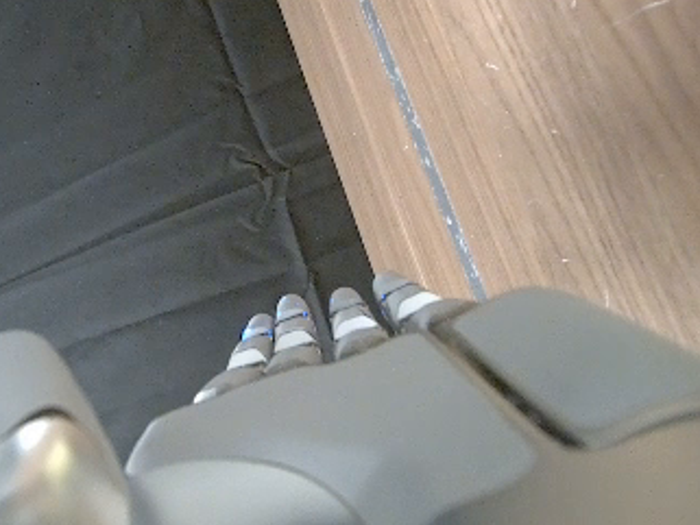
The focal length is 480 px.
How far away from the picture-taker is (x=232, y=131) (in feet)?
1.926

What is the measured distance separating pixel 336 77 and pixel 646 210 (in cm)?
33.7

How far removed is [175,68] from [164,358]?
0.343 m

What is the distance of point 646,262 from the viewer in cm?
19.3

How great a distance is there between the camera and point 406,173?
1.243ft

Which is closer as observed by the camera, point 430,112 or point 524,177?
point 524,177

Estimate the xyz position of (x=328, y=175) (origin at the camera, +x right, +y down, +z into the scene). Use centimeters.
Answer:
(-3.0, -9.6, 59.3)

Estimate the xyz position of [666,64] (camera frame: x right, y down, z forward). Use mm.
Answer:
(79, -49, 158)

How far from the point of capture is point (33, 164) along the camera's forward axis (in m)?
0.547

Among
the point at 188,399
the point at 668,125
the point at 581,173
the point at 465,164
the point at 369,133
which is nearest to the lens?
the point at 668,125

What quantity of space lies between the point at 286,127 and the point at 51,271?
33.8 cm

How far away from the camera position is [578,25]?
0.181 m

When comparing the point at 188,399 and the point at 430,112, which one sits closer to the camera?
the point at 430,112

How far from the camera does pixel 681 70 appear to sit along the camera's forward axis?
155 millimetres

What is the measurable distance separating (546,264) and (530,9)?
10.0 cm

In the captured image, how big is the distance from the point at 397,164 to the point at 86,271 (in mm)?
391

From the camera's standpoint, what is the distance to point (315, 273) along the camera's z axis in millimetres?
574

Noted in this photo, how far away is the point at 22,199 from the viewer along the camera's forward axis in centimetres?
53.8

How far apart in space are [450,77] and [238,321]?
367mm

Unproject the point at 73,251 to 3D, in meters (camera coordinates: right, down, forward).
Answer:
(-0.342, -0.012, 0.538)

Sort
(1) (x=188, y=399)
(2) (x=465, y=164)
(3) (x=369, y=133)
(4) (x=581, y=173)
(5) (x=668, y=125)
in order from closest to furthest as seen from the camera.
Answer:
(5) (x=668, y=125) < (4) (x=581, y=173) < (2) (x=465, y=164) < (3) (x=369, y=133) < (1) (x=188, y=399)

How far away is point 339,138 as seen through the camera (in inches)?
21.23

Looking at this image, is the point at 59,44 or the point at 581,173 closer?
the point at 581,173
